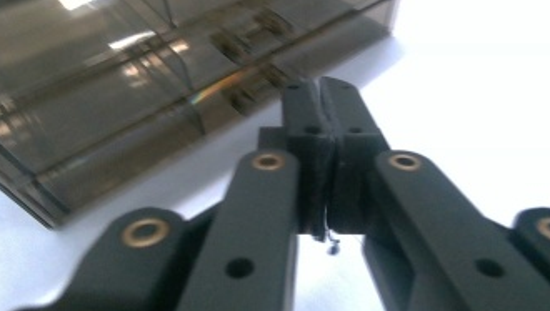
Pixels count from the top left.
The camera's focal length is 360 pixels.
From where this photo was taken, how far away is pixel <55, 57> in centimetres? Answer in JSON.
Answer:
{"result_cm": 12.2}
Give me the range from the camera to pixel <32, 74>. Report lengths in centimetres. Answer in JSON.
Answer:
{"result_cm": 12.1}
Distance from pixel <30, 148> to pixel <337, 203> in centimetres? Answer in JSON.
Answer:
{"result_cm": 11.5}
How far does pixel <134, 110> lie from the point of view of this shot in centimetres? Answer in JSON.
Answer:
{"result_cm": 15.4}
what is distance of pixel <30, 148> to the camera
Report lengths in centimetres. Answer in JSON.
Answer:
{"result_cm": 13.6}
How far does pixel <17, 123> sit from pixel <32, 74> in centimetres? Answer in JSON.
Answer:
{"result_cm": 1.9}
